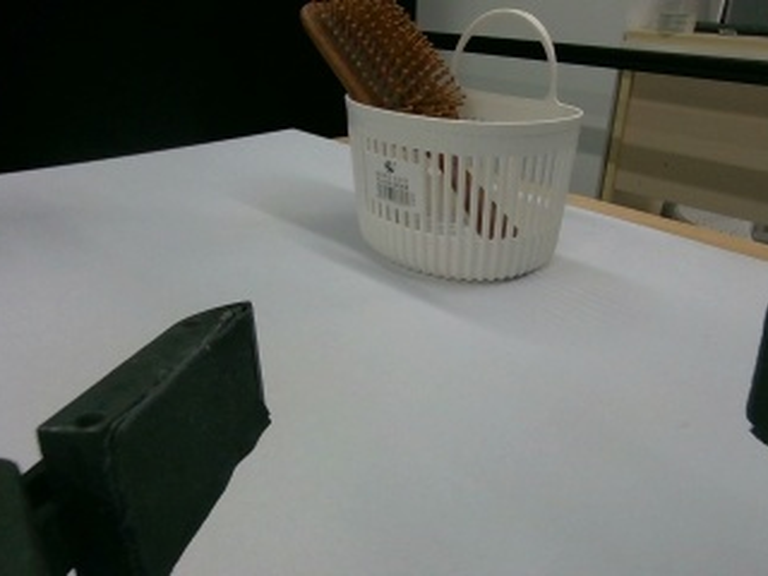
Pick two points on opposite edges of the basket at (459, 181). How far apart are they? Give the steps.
Physical size ~ 14.1 cm
Edges: (354, 159), (576, 136)
Size in pixels = sqrt((576 - 354)**2 + (159 - 136)**2) = 223 px
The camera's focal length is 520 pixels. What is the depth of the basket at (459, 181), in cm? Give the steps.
Distance from the camera = focal length * physical size / size in pixels = 520 * 14.1 / 223 = 32.9 cm
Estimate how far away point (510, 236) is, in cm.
32.3
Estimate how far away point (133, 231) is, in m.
0.383
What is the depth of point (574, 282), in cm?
35.0
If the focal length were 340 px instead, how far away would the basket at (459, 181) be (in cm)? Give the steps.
Distance from the camera = focal length * physical size / size in pixels = 340 * 14.1 / 223 = 21.5 cm
